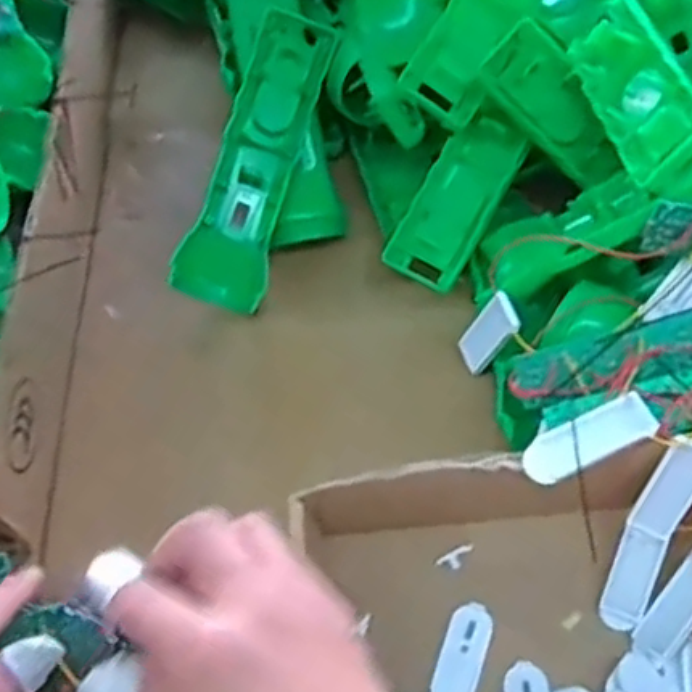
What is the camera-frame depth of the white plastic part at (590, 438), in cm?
38.9
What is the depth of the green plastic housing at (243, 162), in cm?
50.7
